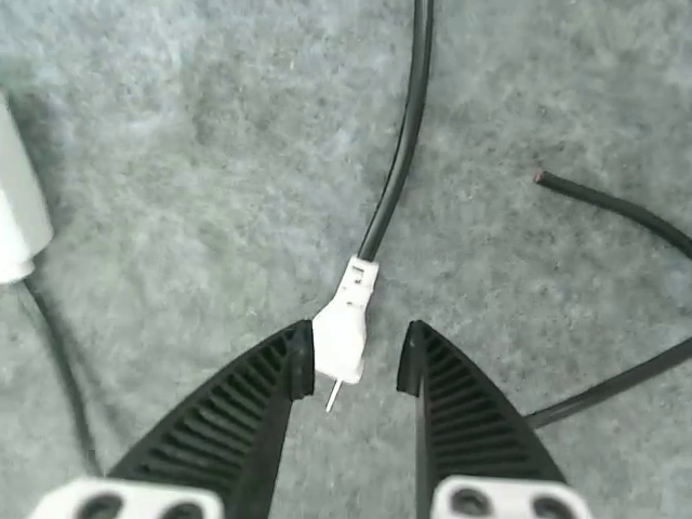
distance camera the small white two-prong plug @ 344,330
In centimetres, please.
15.6 centimetres.
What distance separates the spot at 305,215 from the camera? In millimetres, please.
155 millimetres.
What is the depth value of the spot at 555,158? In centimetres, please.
14.9 centimetres.
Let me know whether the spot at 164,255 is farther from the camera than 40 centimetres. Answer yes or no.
No.
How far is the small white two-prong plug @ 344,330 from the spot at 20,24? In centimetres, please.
13.0 centimetres.
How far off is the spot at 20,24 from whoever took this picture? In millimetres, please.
138 millimetres.
